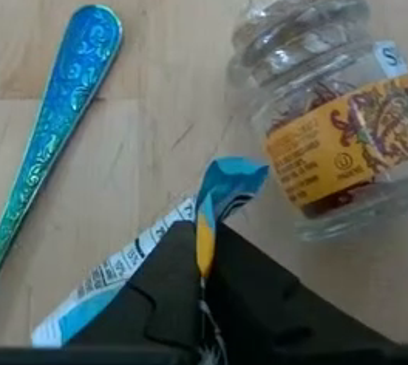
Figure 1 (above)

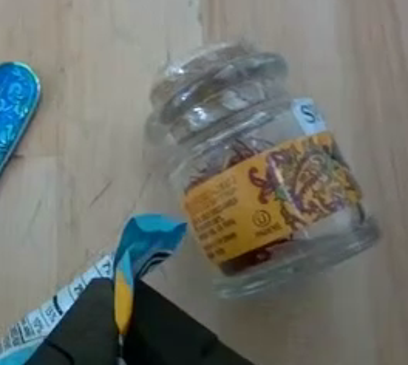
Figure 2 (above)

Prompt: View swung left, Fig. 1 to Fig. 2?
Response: no

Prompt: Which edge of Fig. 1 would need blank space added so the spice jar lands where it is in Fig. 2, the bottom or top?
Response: top

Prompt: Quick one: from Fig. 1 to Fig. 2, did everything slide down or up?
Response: down

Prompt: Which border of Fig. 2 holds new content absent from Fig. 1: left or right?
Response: right

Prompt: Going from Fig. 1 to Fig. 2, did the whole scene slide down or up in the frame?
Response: down

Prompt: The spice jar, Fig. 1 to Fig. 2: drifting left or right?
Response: left

